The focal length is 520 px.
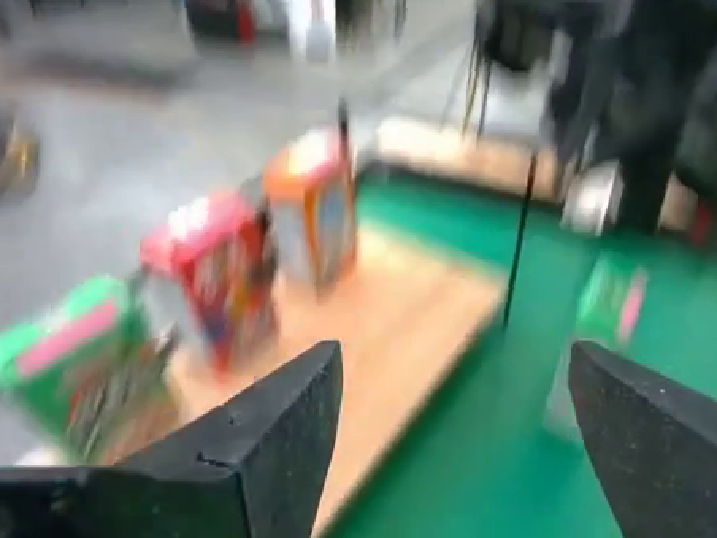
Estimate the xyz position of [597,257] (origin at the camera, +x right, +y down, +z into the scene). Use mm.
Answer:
(285, -13, 587)

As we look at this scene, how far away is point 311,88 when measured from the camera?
3.446 meters

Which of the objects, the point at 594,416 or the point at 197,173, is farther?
the point at 197,173

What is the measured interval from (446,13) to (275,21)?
1.708m

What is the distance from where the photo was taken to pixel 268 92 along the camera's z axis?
339.2 centimetres

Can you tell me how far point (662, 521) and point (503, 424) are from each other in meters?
0.372

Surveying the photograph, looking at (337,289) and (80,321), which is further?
(337,289)

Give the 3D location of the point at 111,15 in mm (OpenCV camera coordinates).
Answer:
(-2284, -2367, 5023)

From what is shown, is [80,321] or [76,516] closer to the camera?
[76,516]

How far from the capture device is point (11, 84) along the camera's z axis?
11.899 ft

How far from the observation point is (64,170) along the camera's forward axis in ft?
8.828

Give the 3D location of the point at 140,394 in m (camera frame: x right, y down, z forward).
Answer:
(-0.136, 0.079, 0.336)

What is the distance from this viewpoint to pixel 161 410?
355 mm

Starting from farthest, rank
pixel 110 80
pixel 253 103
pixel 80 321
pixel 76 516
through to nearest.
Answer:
pixel 110 80 → pixel 253 103 → pixel 80 321 → pixel 76 516

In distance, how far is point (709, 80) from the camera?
0.263 m

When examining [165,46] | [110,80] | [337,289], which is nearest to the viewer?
[337,289]

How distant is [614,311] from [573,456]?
0.131m

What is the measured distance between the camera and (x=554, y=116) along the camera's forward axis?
0.996ft

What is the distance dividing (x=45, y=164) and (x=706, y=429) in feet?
10.469

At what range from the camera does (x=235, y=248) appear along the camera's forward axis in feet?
1.251

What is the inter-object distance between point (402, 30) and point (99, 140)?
2649 millimetres

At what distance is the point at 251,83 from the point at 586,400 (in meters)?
3.760

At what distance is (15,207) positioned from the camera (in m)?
2.455
